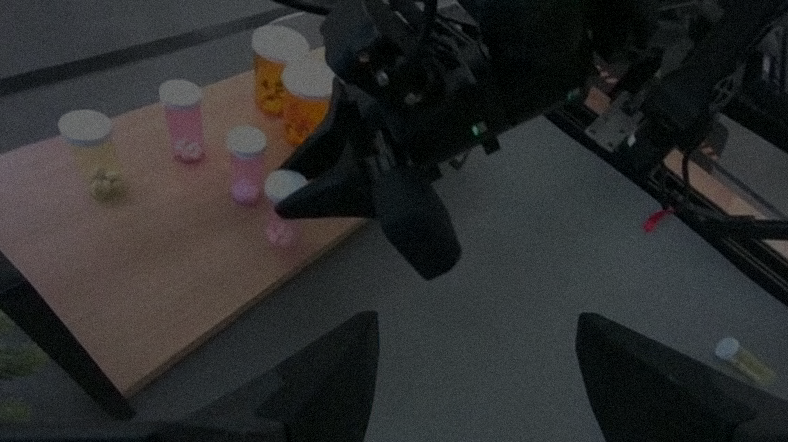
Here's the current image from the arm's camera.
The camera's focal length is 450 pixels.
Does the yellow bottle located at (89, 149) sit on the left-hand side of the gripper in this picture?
yep
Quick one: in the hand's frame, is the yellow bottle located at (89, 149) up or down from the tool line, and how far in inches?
The up/down offset of the yellow bottle located at (89, 149) from the tool axis, in the end effector's frame, is 0.9 inches up.
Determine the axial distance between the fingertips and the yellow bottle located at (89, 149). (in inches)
In the pointing direction, the distance still to close between the jaws and the yellow bottle located at (89, 149) is 7.4 inches.
